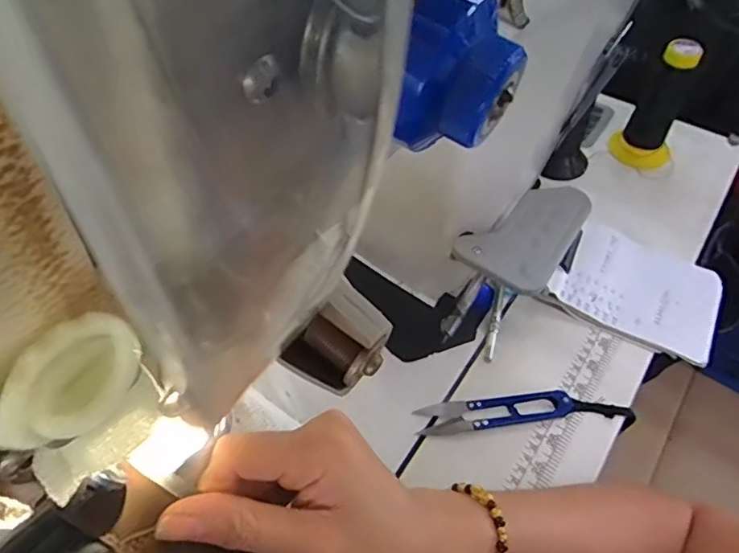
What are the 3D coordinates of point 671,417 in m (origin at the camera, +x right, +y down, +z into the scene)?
(0.828, 0.387, 1.556)

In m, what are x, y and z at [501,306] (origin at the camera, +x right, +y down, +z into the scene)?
(0.116, 0.026, 0.496)

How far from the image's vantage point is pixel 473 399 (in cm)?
44.7

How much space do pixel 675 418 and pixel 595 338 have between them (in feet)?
4.27

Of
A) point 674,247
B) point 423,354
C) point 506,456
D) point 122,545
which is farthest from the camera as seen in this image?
point 674,247

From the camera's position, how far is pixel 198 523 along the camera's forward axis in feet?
0.68

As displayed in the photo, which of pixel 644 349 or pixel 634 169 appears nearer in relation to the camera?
pixel 644 349

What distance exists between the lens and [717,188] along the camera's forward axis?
81.8 centimetres

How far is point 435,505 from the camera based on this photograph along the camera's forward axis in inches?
10.53

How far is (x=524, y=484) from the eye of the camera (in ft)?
1.34

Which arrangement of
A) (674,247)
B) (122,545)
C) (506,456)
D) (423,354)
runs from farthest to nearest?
1. (674,247)
2. (423,354)
3. (506,456)
4. (122,545)

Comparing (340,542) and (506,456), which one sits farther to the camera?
(506,456)

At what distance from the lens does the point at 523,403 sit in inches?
17.48

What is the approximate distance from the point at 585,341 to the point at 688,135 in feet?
1.33

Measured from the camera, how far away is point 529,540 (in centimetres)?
29.5

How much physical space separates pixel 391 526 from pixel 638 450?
1552mm

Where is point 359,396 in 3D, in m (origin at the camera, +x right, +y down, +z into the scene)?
(-0.008, 0.093, 0.441)

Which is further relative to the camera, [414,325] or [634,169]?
[634,169]

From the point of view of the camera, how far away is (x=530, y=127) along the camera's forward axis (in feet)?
1.59

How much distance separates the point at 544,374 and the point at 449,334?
8.4 cm

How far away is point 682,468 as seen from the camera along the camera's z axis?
5.084 feet

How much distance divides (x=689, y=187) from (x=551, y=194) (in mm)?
294

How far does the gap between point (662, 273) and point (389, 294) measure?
25.5 centimetres
